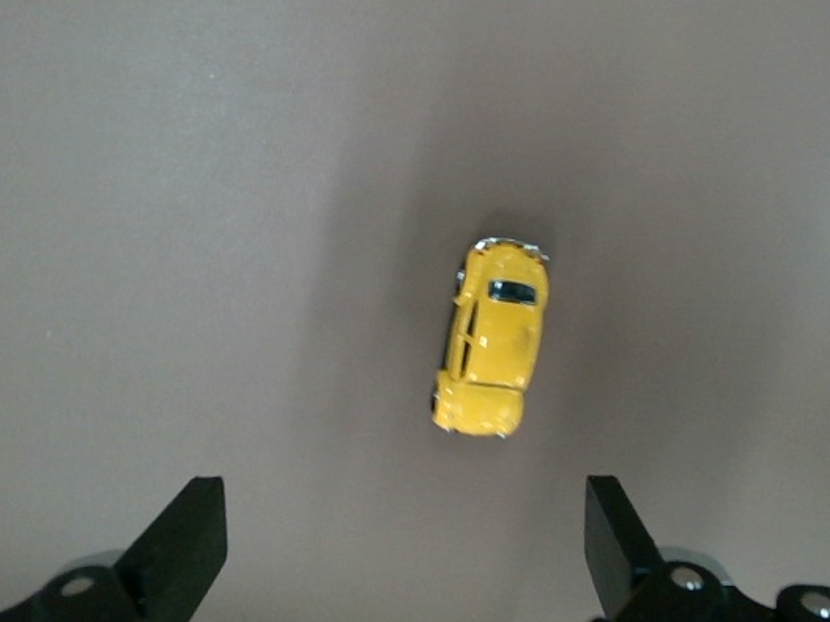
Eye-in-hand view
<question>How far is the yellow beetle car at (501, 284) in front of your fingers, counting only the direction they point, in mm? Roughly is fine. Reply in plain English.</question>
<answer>Ignoring sideways offset, the yellow beetle car is ahead of the fingertips along the tool axis by 133 mm.</answer>
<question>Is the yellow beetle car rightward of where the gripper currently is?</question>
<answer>yes</answer>
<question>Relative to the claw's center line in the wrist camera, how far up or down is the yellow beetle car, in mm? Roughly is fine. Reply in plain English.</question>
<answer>According to the wrist camera, the yellow beetle car sits relative to the claw's center line at 39 mm up.</answer>
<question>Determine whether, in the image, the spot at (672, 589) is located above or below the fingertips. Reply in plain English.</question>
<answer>The spot at (672, 589) appears below the fingertips in the image.</answer>
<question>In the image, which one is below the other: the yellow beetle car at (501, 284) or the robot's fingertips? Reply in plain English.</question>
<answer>In the image, the robot's fingertips are below the yellow beetle car at (501, 284).</answer>
